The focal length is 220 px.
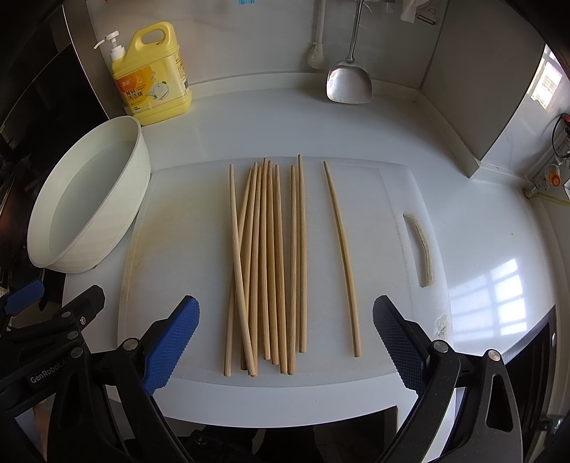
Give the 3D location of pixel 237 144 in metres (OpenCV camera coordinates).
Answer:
(-0.076, -0.154, 0.311)

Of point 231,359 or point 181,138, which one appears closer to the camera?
point 231,359

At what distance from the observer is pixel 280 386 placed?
17.3 cm

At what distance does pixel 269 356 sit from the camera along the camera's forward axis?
0.593 feet

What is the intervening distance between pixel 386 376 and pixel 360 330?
0.059m

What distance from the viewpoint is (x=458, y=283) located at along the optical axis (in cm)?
22.0

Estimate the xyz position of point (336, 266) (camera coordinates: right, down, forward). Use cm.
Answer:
(5.1, 2.4, 22.2)

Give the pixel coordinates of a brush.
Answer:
[317,53]

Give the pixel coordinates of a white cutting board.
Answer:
(178,256)

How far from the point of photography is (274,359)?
180mm

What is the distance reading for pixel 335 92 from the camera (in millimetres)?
346

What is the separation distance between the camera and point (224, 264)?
22.2 cm

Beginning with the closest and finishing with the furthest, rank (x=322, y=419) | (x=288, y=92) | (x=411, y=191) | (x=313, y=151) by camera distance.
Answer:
(x=322, y=419), (x=411, y=191), (x=313, y=151), (x=288, y=92)

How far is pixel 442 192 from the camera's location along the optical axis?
0.284 meters

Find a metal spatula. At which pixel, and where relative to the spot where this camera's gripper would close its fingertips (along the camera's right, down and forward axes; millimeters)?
(349, 82), offset (120, -344, 195)

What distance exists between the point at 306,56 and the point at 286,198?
0.352 metres

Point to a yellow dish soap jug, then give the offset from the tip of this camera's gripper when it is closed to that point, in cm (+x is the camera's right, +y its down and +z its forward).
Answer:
(153,78), offset (-24.6, -33.9, 13.2)

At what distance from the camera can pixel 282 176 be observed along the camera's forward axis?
0.269 meters

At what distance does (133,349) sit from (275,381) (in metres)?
0.152

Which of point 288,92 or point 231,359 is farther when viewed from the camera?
point 288,92

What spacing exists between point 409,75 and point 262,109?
0.376 metres
